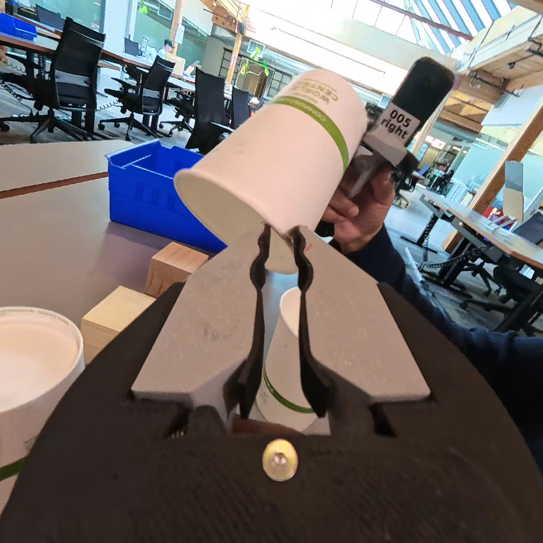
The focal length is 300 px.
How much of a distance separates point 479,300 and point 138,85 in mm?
4757

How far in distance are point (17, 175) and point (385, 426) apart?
64.4 centimetres

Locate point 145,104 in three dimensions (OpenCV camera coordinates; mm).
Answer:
(-1521, -2031, 3539)

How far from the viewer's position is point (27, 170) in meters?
0.521

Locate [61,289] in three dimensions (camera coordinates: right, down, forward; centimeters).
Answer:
(-22.3, 1.7, 32.8)

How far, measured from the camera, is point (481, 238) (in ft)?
7.370

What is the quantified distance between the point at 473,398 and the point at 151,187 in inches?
17.98

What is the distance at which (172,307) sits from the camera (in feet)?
0.287

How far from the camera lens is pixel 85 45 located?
7.739ft

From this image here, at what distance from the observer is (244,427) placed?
26.0 centimetres

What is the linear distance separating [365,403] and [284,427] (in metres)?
0.233

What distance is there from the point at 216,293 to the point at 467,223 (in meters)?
2.844

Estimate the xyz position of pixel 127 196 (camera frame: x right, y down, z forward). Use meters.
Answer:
(-0.215, -0.114, 0.448)

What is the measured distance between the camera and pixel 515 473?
0.173ft

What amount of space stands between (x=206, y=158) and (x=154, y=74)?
4.058 meters

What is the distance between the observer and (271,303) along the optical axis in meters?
0.435

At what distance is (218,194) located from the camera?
16.1 centimetres

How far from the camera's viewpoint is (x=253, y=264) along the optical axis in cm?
10.4
